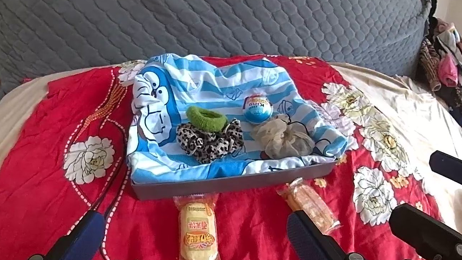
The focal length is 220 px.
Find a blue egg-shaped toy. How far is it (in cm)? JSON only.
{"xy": [256, 108], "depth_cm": 34.9}
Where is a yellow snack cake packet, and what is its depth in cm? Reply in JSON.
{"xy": [197, 232], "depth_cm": 23.6}
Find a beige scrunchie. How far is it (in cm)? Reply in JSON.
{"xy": [283, 140], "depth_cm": 30.3}
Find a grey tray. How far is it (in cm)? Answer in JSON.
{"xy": [229, 180], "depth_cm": 27.5}
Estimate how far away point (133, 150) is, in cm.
28.4
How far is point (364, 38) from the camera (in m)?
0.64
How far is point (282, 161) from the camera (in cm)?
28.3
